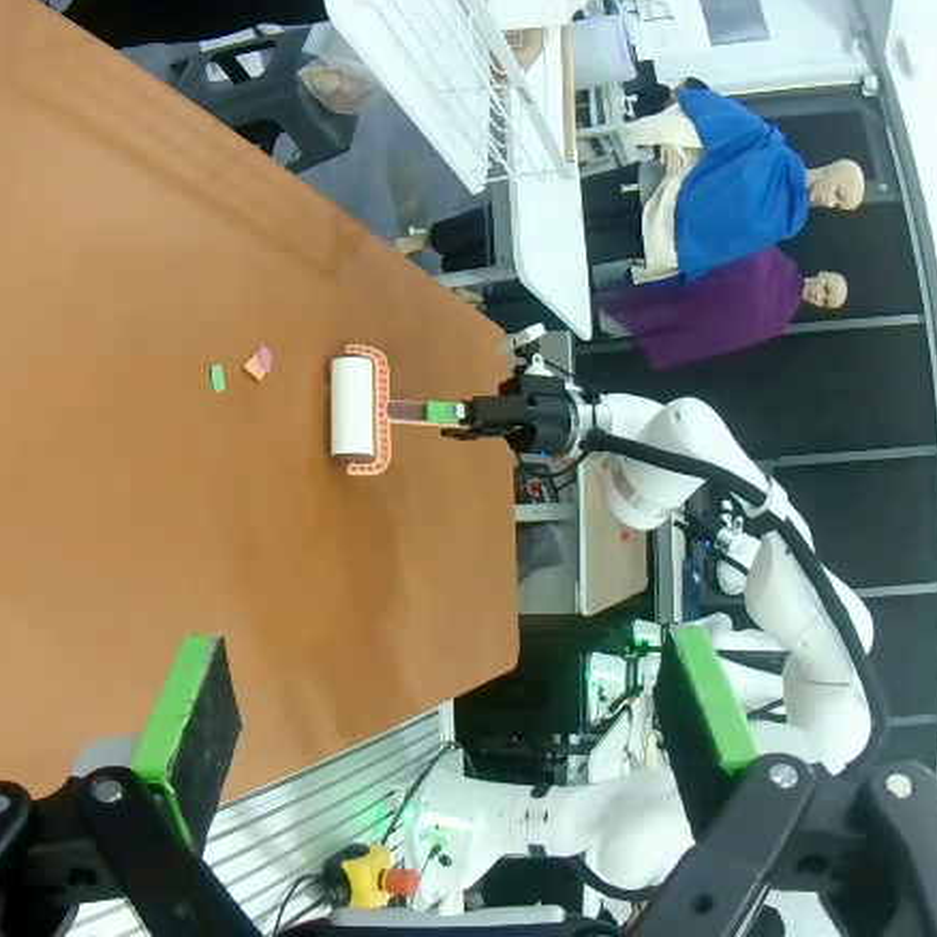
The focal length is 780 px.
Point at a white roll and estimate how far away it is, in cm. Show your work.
Pixel: (349, 371)
Edges: (352, 356), (352, 461)
Size in the image = 461 - 356 = 105 px
Actual size ≈ 10.6 cm
Depth = focal length × actual size / size in the image = 780 × 10.6 / 105 = 78.7 cm
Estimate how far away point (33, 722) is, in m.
0.411
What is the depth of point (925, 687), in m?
3.258
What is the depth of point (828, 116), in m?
3.715
